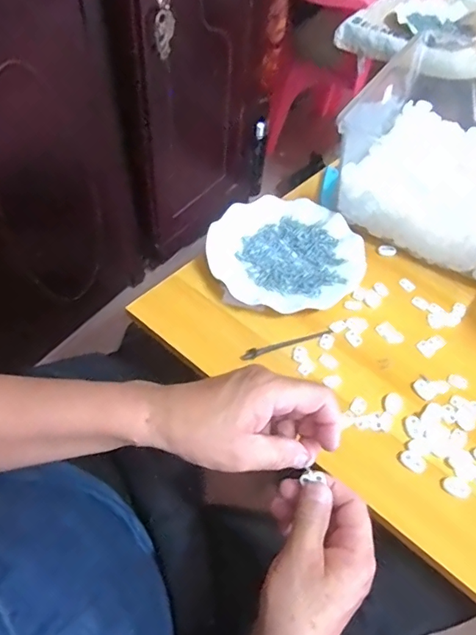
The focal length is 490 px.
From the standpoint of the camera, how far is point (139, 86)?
2.902ft

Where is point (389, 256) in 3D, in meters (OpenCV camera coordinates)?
(0.190, -0.074, 0.616)

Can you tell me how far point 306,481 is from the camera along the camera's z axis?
0.355 meters

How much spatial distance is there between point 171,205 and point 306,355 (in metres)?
0.718

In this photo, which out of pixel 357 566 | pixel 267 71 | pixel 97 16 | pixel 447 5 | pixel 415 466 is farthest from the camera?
pixel 267 71

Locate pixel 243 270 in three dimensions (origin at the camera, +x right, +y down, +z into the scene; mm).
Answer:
(7, -53, 579)

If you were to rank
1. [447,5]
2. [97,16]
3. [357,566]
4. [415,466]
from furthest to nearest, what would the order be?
[447,5]
[97,16]
[415,466]
[357,566]

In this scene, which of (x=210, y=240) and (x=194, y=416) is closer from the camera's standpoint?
(x=194, y=416)

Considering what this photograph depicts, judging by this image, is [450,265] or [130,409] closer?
[130,409]

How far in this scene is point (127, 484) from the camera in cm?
46.6

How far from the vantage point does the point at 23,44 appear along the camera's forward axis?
2.234ft

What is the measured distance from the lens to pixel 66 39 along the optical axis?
73.4 cm

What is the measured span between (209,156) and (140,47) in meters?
0.327

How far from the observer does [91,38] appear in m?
0.777

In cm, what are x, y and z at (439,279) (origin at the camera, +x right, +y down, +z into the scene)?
(24.5, -4.4, 59.7)

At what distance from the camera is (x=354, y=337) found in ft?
1.742

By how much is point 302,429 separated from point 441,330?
0.264 meters

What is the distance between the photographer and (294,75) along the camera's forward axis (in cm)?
141.2

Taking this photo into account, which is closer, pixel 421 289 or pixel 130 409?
pixel 130 409

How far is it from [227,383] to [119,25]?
702 mm

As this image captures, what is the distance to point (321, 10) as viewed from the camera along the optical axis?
3.944ft

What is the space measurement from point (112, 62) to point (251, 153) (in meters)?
0.554

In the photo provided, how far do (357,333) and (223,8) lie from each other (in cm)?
73.8
